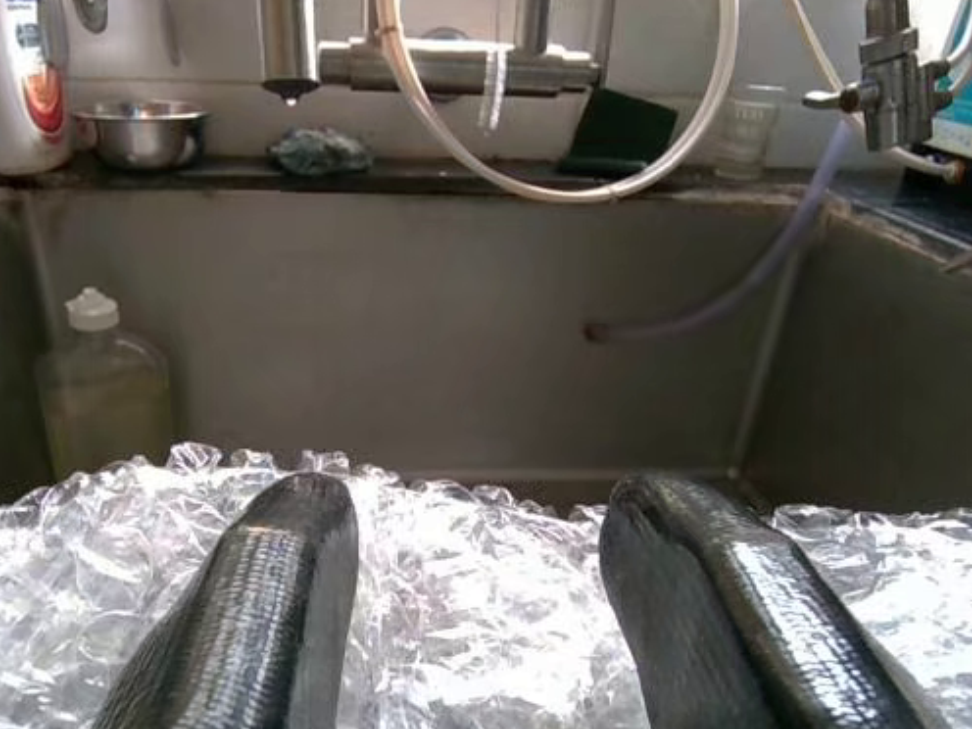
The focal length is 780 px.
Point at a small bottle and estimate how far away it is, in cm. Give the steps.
Pixel: (104, 381)
Opposite edges: (39, 388), (165, 370)
Size in the image = √((165 - 39)² + (388 - 370)²) = 127 px
Physical size ≈ 7.7 cm
Distance = focal length × physical size / size in the image = 780 × 7.7 / 127 = 47.3 cm
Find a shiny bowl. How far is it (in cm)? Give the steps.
Pixel: (157, 134)
Opposite edges: (93, 135), (202, 135)
Size in the image = 202 - 93 = 109 px
Physical size ≈ 6.7 cm
Distance = focal length × physical size / size in the image = 780 × 6.7 / 109 = 47.9 cm
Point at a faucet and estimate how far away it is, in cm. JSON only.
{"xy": [898, 97], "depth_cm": 38.1}
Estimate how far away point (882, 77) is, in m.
0.378
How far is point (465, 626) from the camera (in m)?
0.117
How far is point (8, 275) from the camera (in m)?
0.465
